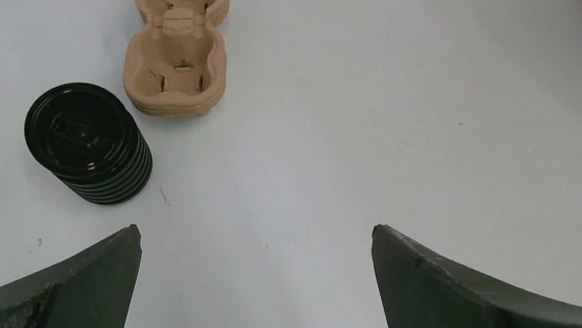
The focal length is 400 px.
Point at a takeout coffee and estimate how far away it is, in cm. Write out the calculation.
Pixel: (89, 145)
Opposite edges: (38, 97), (145, 185)
Size in the image = √((145 − 38)² + (185 − 97)²) = 139 px
Physical size ≈ 12.7 cm
Distance = focal length × physical size ÷ size in the image = 400 × 12.7 ÷ 139 = 36.5 cm
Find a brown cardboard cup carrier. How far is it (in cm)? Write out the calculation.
Pixel: (178, 38)
Opposite edges: (139, 31), (221, 34)
Size in the image = √((221 − 139)² + (34 − 31)²) = 82 px
Physical size ≈ 9.0 cm
Distance = focal length × physical size ÷ size in the image = 400 × 9.0 ÷ 82 = 43.9 cm
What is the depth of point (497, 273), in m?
0.387
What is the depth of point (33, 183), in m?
0.443
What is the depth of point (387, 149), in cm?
43.7
